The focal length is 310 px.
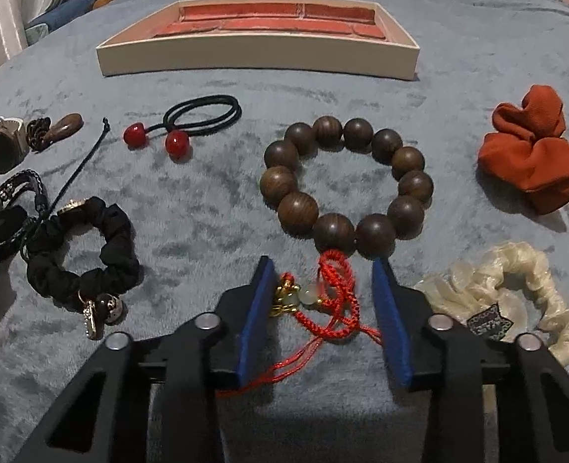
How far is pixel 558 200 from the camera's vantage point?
0.429 ft

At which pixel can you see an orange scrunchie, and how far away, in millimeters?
(529, 165), 127 millimeters

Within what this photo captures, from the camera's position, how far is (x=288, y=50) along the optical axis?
0.772 ft

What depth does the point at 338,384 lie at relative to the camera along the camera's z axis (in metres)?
0.103

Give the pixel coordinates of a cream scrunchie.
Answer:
[519, 284]

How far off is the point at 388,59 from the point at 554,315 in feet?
0.790

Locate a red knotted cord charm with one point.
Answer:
(334, 294)

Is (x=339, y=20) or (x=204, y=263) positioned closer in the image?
(x=204, y=263)

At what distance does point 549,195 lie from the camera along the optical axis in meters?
0.133

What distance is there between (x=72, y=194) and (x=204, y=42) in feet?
0.577

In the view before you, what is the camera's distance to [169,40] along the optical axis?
9.12 inches

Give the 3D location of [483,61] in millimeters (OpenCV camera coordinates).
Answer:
(253, -212, 288)

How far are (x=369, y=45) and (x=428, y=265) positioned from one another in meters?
0.200

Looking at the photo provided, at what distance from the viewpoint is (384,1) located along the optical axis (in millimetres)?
523

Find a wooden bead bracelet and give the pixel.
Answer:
[280, 183]

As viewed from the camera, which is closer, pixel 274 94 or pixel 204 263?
pixel 204 263

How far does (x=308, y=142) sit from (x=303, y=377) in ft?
0.413

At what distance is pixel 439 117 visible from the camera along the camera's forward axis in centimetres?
20.4

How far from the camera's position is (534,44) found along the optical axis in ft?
1.026

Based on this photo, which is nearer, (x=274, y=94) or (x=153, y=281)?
(x=153, y=281)

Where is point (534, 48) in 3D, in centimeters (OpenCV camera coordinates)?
(40.0, -28.3, 30.4)
